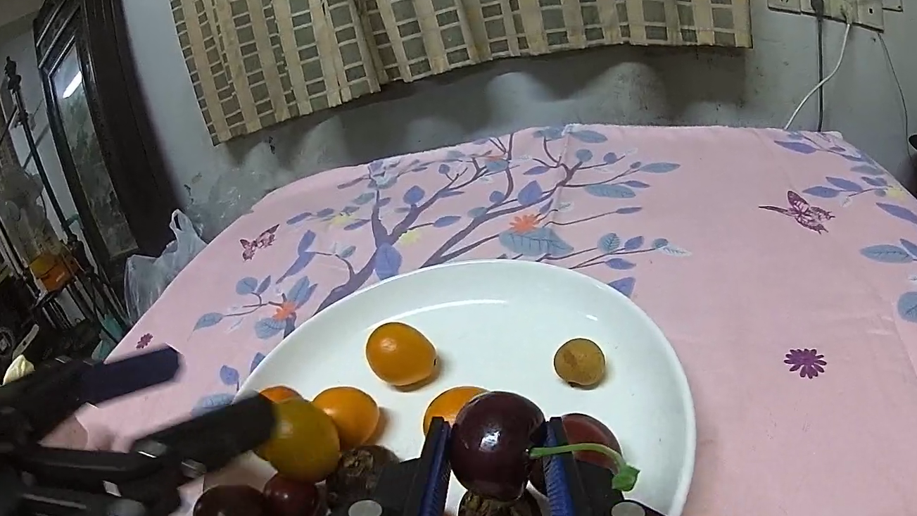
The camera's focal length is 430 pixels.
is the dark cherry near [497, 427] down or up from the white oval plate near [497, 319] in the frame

Down.

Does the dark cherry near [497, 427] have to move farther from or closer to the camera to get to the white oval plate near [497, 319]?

Farther.

